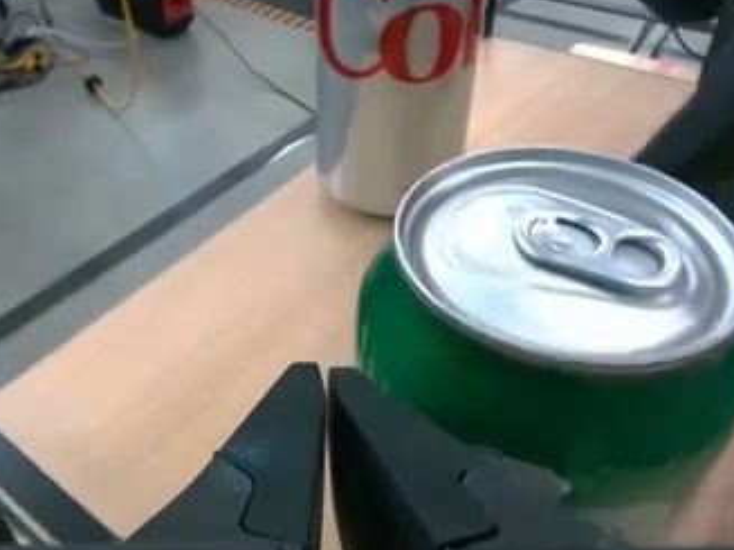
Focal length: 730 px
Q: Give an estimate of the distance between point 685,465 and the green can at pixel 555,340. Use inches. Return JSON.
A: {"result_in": 1.2}
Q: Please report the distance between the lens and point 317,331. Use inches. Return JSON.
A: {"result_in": 10.9}
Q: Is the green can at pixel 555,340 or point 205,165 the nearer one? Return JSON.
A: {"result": "green can at pixel 555,340"}
